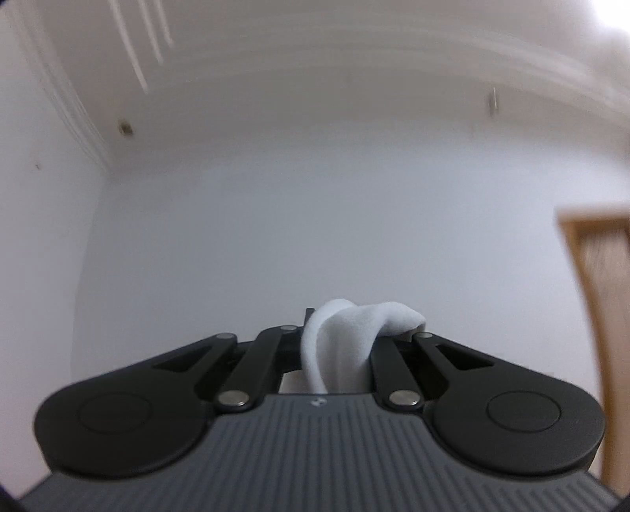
Input: What is the distance between the camera and the point at [153, 453], in centimeters?
Output: 4.3 cm
Input: Give me the range from the camera to the point at [375, 474]. Answer in centimeters.
Output: 4.5 cm
Input: Could you estimate how far the point at [381, 498] is from the camera, in centimeters?
Output: 3.9 cm
